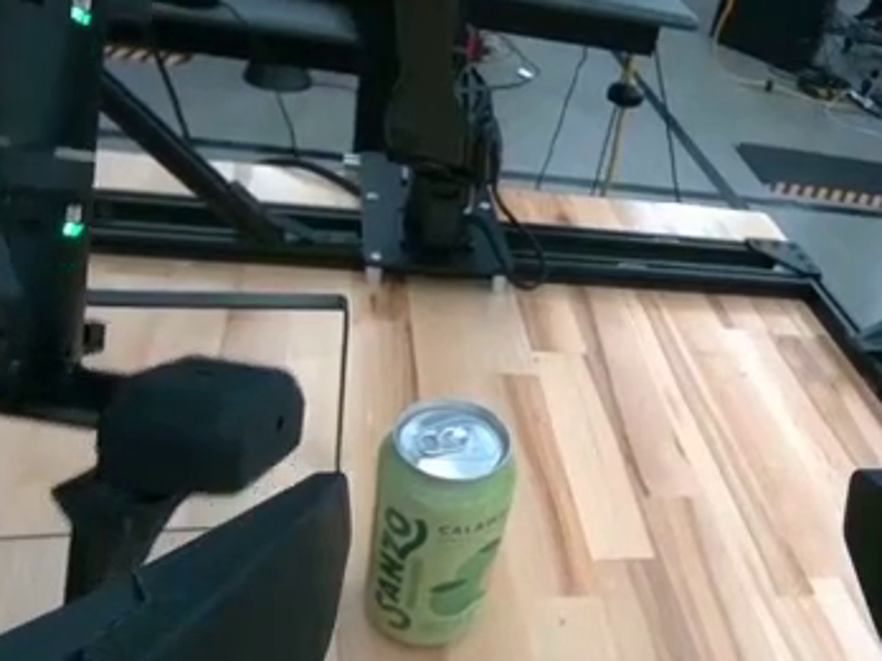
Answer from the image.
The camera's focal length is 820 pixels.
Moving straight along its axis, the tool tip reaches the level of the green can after 22.1 cm.
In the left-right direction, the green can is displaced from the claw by 5.0 cm to the left.
